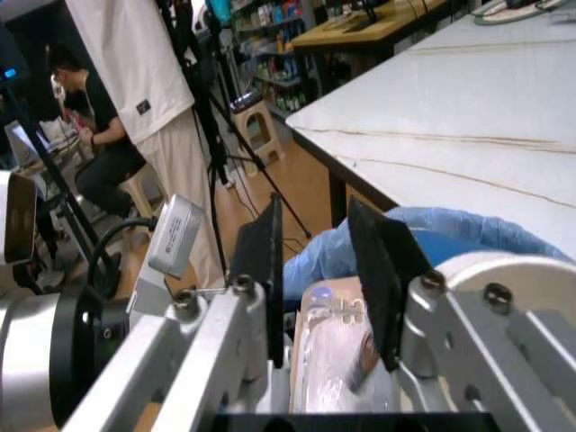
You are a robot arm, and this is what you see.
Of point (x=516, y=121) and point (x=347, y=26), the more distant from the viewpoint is point (x=347, y=26).
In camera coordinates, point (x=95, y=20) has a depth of 0.9 m.
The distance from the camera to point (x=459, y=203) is 0.3 m.
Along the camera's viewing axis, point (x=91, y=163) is 2.1 m out.
